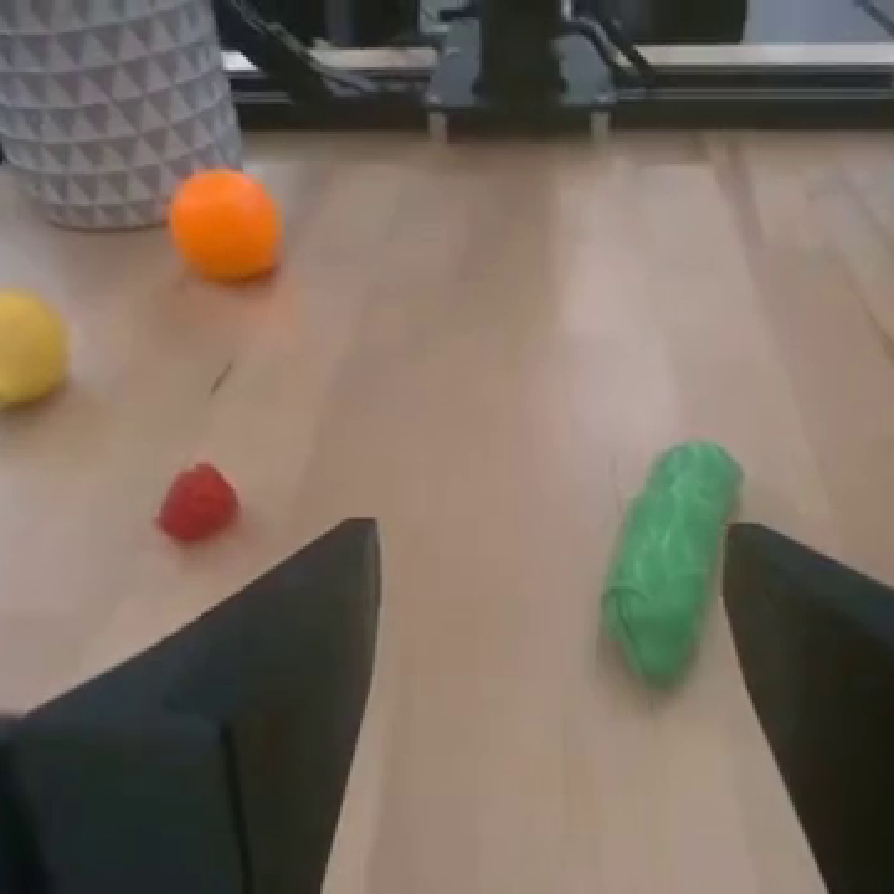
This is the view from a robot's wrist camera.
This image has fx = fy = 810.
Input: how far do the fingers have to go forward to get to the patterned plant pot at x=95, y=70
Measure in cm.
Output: About 34 centimetres
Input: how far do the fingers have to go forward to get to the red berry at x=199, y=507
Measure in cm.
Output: About 15 centimetres
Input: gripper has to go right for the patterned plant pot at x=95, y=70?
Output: Nope
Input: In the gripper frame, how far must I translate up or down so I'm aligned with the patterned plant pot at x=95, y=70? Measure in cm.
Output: Up: 9 centimetres
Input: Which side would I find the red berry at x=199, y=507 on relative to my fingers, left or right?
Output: Left
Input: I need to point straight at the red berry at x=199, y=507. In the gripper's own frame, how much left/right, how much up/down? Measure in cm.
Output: Left: 10 centimetres / down: 6 centimetres
